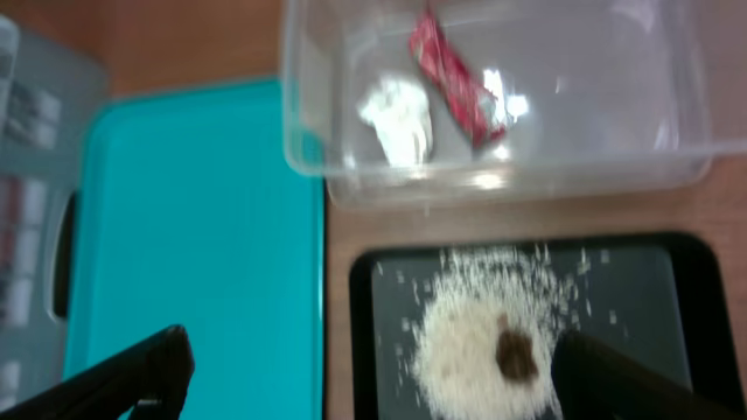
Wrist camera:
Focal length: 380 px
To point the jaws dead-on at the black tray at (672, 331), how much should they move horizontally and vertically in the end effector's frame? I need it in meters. right: 0.236 meters, down: 0.139 meters
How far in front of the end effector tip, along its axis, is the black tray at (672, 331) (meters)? 0.157 meters
